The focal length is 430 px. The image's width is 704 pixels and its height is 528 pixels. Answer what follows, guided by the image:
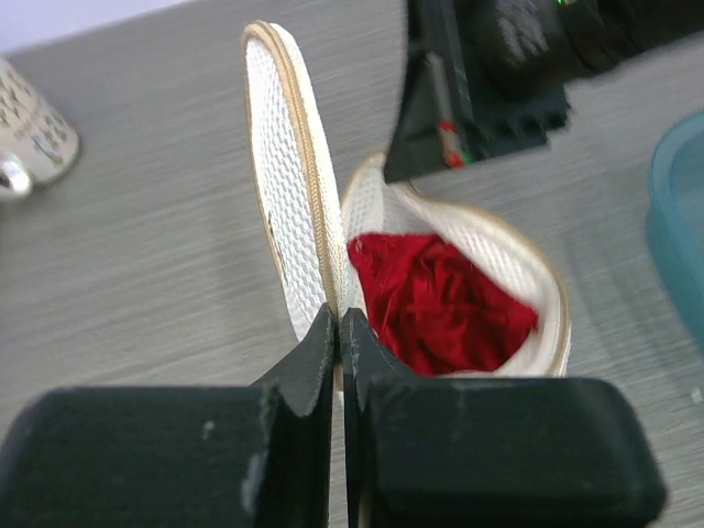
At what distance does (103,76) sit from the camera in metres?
0.512

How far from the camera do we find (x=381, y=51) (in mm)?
475

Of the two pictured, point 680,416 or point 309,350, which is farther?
point 680,416

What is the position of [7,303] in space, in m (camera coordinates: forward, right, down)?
(0.390, -0.316, 0.033)

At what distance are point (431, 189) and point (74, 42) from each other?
1.666ft

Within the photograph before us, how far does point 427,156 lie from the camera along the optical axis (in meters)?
0.241

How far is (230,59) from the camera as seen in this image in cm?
49.8

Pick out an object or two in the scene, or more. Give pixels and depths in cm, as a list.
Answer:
- red bra (441, 303): 28.9 cm
- laundry bag (546, 289): 25.8 cm

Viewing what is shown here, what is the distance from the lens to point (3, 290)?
0.397 metres

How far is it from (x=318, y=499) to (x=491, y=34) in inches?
6.86

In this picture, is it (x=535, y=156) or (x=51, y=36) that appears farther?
(x=51, y=36)

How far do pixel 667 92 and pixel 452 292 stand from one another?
1.038 feet

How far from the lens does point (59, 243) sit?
16.26 inches

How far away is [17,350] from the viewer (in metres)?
0.369

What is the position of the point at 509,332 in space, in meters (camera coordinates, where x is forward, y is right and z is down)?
(0.269, 0.098, 0.041)

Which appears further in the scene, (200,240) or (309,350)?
(200,240)

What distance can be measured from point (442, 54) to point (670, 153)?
0.207 metres

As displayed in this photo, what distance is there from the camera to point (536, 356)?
252mm
